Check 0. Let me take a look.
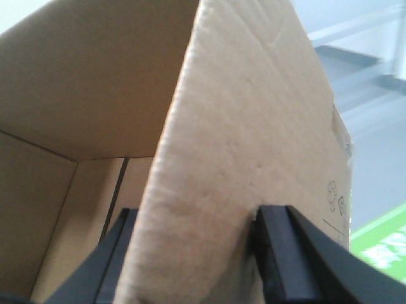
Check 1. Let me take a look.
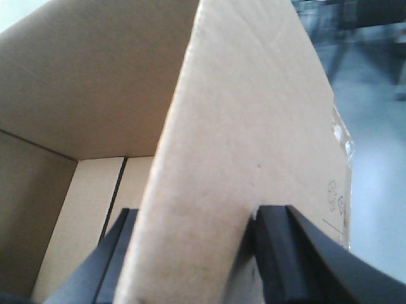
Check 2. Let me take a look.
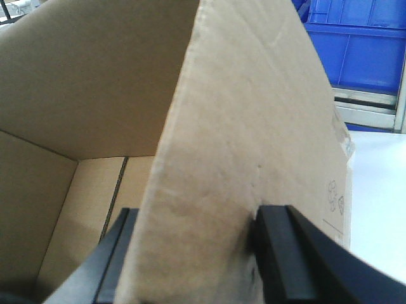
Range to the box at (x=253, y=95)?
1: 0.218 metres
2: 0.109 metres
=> 2
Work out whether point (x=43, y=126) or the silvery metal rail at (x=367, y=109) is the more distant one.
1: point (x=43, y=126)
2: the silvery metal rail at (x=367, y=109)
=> 2
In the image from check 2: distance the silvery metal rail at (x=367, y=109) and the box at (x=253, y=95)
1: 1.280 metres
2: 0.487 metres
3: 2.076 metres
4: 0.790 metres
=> 4
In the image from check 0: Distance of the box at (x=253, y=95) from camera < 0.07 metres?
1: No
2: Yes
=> 1
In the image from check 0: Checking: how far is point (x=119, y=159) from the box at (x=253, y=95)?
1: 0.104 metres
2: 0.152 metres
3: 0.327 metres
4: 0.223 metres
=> 3
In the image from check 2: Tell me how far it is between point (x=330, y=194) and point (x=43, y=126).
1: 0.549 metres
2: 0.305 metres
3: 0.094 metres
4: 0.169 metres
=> 2
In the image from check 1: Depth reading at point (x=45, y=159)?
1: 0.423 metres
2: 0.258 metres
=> 1
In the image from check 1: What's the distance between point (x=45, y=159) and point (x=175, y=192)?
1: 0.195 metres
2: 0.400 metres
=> 2
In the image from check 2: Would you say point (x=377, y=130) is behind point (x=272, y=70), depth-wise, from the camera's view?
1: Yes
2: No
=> 1
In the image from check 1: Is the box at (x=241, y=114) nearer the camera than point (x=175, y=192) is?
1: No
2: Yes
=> 1
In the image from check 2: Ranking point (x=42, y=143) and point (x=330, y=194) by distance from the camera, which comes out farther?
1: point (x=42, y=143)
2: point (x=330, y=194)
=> 1
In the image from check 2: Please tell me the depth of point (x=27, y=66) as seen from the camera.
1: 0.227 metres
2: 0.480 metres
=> 1
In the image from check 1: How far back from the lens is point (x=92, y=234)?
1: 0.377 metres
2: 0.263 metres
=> 1
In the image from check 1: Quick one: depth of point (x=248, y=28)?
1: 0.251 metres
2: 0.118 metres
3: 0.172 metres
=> 2
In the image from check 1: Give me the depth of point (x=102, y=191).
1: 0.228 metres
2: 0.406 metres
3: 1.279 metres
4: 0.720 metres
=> 2
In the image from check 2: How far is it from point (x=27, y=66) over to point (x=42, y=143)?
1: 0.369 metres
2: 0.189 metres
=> 2
